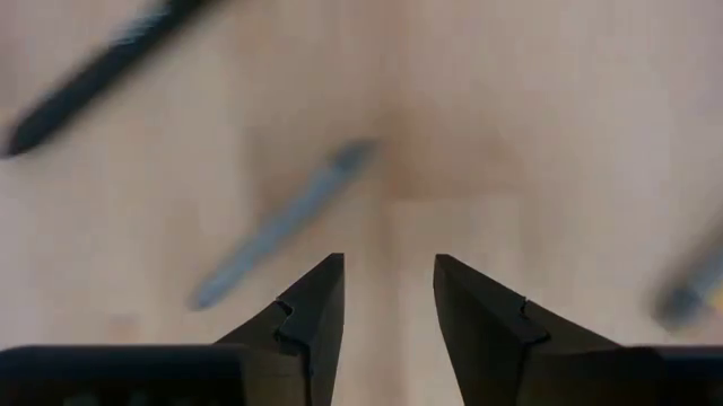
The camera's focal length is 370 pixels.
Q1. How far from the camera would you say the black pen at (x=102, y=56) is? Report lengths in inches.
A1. 4.8 inches.

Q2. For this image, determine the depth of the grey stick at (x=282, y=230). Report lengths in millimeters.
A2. 129 millimeters.

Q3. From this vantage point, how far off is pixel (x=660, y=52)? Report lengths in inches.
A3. 4.4 inches.

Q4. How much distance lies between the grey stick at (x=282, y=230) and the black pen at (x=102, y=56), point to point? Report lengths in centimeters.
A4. 8.4 centimeters.

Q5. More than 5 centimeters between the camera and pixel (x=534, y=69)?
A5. Yes.

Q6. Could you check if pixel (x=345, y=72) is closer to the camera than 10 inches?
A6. Yes.

